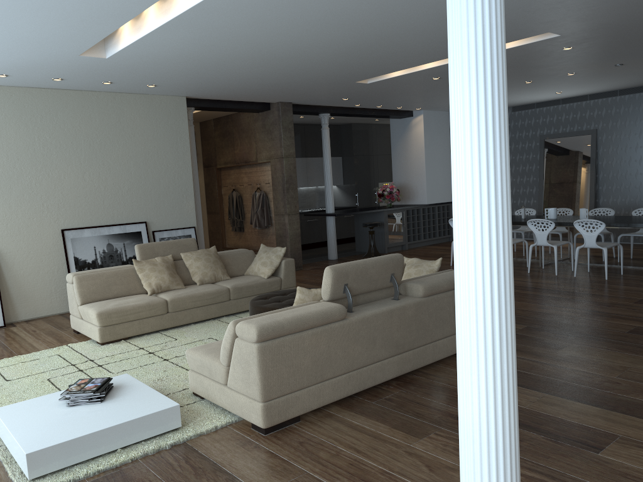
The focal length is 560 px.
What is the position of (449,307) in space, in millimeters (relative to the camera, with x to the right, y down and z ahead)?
(1059, 547, 4594)

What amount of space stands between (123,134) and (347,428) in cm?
601

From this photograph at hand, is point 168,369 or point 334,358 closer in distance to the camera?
point 334,358

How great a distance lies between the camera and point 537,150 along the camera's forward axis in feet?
40.0

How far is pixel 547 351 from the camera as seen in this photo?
15.5 ft

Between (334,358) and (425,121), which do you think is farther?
(425,121)

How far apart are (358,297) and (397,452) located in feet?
4.51

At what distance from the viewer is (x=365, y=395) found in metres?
4.02

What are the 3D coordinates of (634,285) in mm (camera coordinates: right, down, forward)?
(4014, 568, 7141)

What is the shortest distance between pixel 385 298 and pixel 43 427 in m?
2.56

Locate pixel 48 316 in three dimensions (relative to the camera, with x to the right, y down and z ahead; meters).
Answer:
(-3.64, 1.01, 7.41)

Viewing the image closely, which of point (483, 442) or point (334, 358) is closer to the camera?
point (483, 442)

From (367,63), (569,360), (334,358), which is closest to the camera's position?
(334,358)

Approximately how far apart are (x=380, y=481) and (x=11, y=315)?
238 inches

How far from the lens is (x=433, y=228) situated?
12810mm

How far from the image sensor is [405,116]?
12263mm

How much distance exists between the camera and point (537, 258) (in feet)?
32.0

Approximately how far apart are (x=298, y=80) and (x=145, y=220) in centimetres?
303

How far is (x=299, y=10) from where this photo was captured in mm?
4701

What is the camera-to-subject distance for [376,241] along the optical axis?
11818 millimetres

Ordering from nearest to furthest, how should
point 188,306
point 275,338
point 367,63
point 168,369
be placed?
point 275,338, point 168,369, point 188,306, point 367,63

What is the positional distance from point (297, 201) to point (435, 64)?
363 centimetres

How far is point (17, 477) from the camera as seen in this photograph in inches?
121
